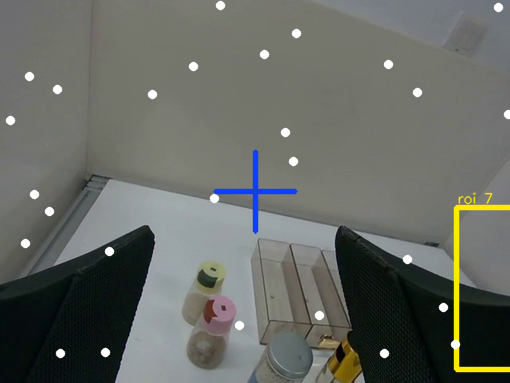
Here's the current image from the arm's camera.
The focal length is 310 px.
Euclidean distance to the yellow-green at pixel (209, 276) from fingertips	14.9 inches
